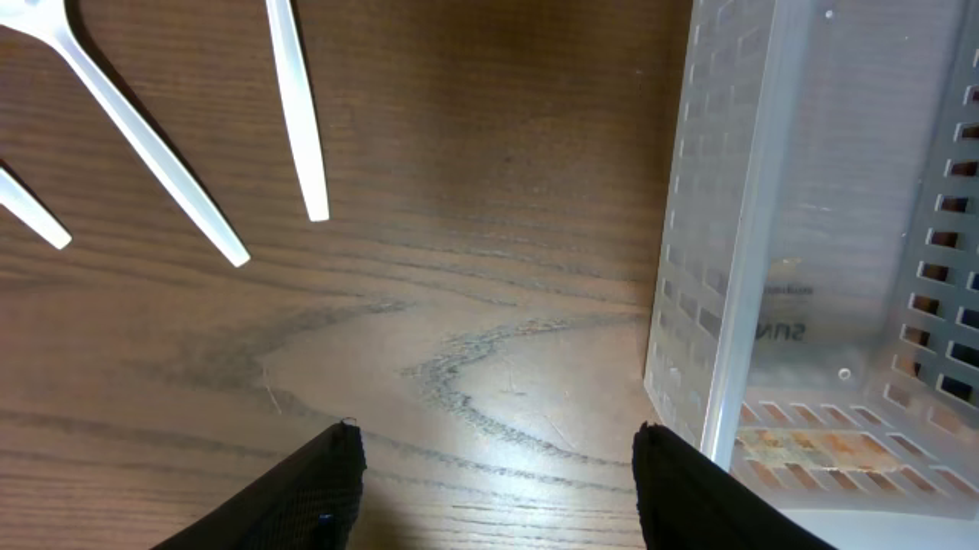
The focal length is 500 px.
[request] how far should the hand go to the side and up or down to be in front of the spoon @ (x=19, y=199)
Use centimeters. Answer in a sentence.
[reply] It needs 19.0 centimetres to the left and 1.3 centimetres up.
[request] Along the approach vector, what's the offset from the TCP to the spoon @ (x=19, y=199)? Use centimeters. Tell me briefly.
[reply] Around 11.9 centimetres forward.
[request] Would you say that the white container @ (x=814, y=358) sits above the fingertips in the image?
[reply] Yes.
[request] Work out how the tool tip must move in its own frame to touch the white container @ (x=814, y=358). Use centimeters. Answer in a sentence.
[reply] Using the gripper's own axes, the move from the fingertips to the white container @ (x=814, y=358) is 14.4 centimetres to the right, 5.8 centimetres down and 11.1 centimetres forward.
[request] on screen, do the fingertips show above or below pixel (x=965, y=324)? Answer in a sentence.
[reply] In the image, the fingertips are below pixel (x=965, y=324).
